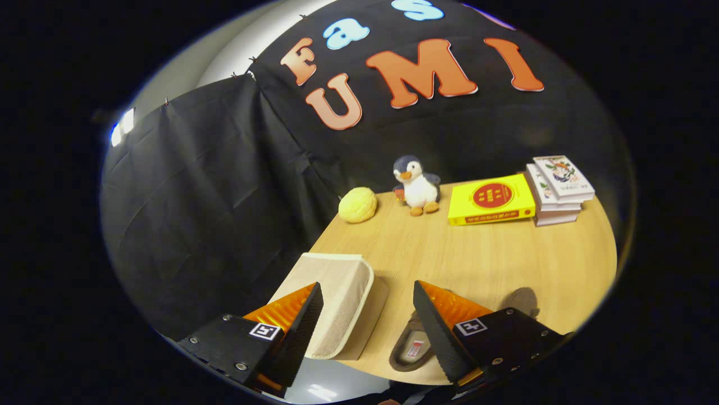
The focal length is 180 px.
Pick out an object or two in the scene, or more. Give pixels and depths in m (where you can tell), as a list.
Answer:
- pale insole (413,349)
- light wood-grain desk (505,264): 0.334 m
- penguin soft toy (417,184): 0.627 m
- yellow rounded plush ball (358,205): 0.728 m
- yellow book (490,199): 0.461 m

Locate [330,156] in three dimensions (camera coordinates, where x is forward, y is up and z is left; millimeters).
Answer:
(1049, 369, 207)

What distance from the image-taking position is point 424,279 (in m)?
0.431

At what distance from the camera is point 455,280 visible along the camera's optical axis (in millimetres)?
382

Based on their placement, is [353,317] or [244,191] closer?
[353,317]

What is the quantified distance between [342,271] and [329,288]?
44 mm

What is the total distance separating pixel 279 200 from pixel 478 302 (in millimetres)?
1090

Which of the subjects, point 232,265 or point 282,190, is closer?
point 232,265

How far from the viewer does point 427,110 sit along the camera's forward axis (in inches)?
23.31

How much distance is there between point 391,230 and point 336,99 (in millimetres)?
733

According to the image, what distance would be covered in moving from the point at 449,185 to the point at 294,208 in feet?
3.054

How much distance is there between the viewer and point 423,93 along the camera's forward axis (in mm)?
540

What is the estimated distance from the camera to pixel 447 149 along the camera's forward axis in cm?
67.6

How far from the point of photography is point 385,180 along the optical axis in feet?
3.231

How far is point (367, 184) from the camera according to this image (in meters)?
1.070

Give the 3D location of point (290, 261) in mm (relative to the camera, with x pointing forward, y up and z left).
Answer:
(1019, -363, 453)

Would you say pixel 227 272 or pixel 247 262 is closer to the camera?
pixel 227 272

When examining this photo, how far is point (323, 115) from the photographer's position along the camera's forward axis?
2.763 feet
